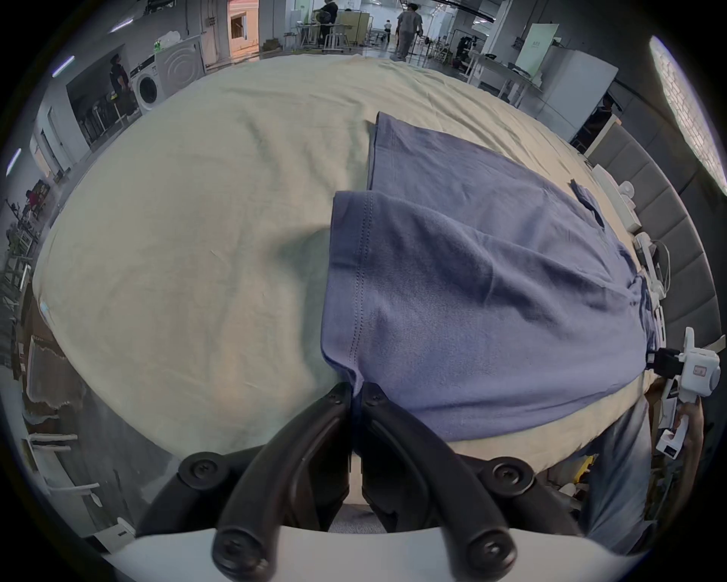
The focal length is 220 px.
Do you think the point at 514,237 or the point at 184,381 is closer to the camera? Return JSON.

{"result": "point at 184,381"}

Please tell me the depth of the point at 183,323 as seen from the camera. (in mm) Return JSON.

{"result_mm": 106}

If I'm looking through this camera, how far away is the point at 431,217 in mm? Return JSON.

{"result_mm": 136}

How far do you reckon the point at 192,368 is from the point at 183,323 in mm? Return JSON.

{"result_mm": 30}

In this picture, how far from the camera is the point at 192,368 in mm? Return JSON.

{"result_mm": 98}

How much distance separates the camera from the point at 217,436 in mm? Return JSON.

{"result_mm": 87}

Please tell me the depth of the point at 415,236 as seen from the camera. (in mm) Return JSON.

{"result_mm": 135}

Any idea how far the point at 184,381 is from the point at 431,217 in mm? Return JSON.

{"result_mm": 193}

